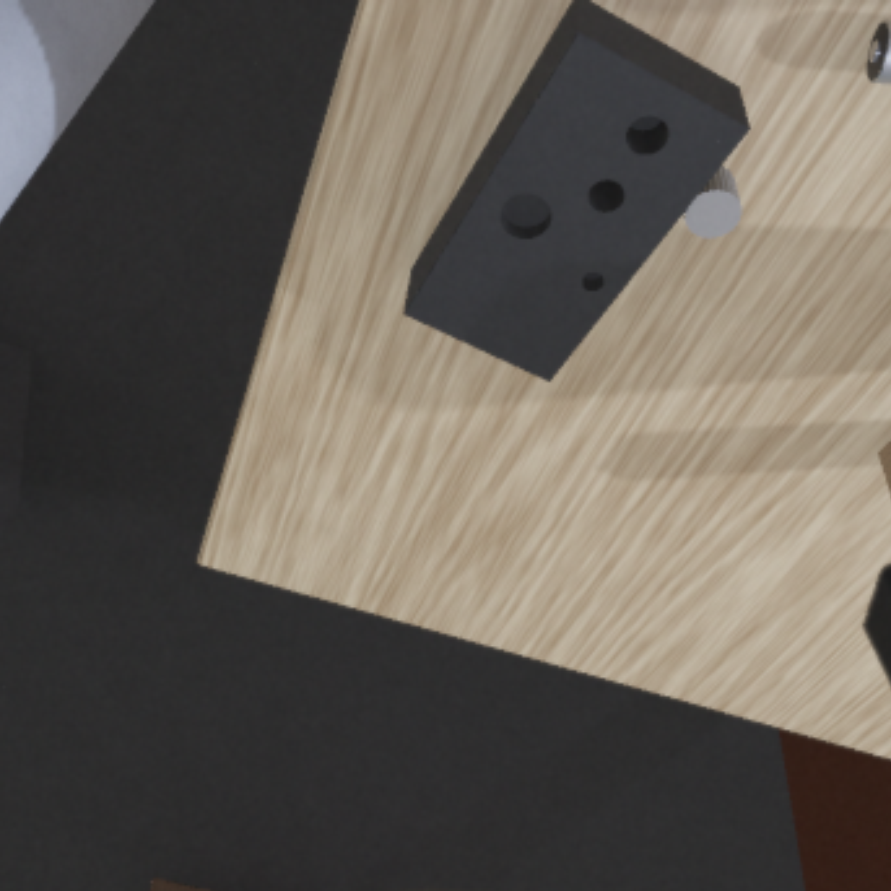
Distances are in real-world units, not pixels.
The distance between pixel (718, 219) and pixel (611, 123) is 2 in.
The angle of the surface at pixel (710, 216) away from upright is 90 deg.
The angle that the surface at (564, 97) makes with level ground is 0 deg.
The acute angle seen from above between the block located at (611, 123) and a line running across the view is 63 deg.
